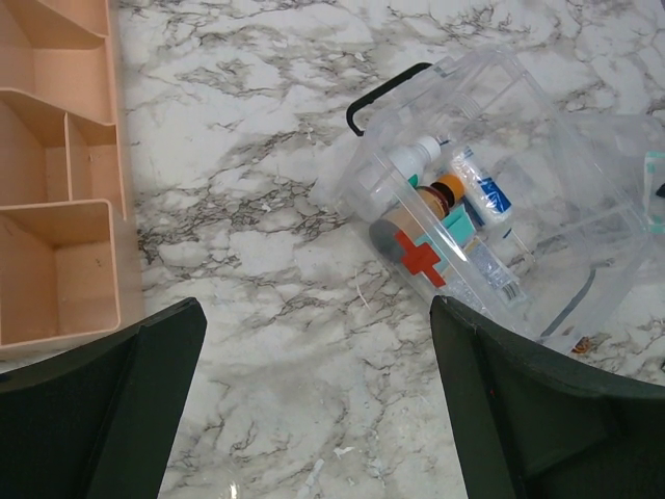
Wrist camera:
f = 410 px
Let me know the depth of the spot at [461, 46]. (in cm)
48.3 cm
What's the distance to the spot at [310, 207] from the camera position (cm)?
38.6 cm
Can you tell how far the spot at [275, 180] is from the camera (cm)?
38.3 cm
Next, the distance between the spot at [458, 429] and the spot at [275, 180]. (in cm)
30.5 cm
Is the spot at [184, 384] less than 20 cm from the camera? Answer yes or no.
yes
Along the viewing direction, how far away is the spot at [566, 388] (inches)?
2.6 in
